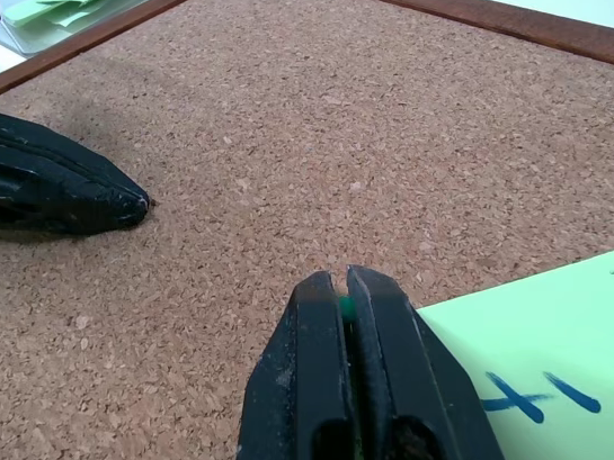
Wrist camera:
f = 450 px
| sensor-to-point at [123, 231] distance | 13.7 cm |
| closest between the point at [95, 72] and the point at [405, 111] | the point at [405, 111] |
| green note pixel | [551, 385] |
